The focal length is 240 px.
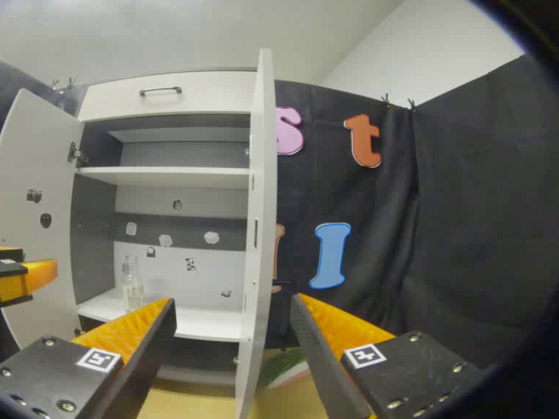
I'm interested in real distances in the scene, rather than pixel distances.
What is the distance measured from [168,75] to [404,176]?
3.470 feet

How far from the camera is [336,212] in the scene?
0.935 metres

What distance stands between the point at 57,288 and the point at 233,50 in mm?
2498

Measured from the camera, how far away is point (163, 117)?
495 mm

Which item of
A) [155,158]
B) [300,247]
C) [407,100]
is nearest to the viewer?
[155,158]

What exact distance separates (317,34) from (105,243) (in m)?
2.457

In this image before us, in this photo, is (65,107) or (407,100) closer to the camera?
(65,107)

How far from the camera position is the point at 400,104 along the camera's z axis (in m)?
1.162

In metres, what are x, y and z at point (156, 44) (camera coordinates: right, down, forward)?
(-1.060, -1.810, 1.454)

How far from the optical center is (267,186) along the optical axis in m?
0.246

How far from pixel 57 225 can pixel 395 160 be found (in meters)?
1.298

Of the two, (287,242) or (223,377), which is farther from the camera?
(287,242)

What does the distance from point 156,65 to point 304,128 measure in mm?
2106

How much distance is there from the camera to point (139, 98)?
0.461 metres

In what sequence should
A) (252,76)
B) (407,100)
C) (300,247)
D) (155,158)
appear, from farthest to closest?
1. (407,100)
2. (300,247)
3. (155,158)
4. (252,76)

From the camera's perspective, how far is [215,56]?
1.836m

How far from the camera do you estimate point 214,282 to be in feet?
2.530

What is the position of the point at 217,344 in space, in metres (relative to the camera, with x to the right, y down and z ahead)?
(-0.198, 0.574, 0.711)

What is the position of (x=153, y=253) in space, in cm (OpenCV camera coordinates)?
(-44.0, 18.5, 72.9)

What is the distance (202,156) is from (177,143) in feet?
0.366

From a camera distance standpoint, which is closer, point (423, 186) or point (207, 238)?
point (207, 238)

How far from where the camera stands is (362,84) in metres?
1.617

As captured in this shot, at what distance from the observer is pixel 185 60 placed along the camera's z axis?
180.7 centimetres
